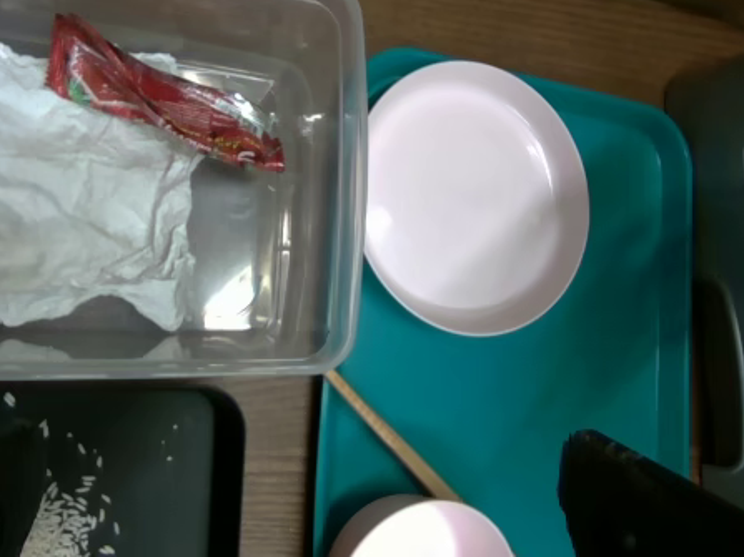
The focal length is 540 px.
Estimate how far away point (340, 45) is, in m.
0.256
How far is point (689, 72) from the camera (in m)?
0.463
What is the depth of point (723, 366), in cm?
42.6
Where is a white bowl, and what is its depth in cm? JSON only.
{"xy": [478, 183], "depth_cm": 38.7}
